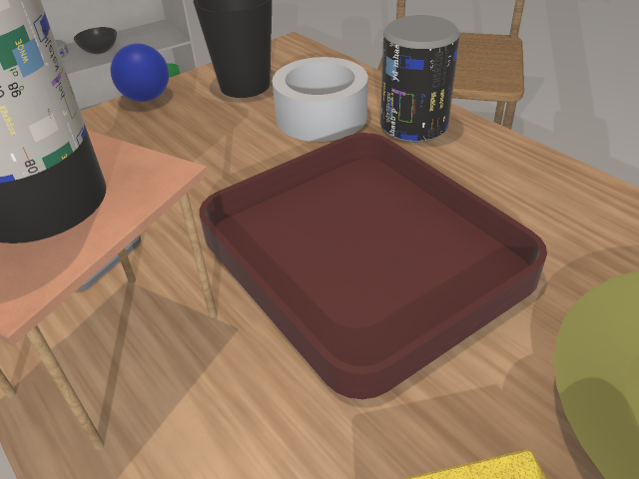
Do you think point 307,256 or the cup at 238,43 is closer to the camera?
point 307,256
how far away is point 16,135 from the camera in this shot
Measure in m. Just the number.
0.279
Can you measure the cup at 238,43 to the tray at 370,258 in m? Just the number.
0.319
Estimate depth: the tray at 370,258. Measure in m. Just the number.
0.482
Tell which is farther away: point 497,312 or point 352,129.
point 352,129
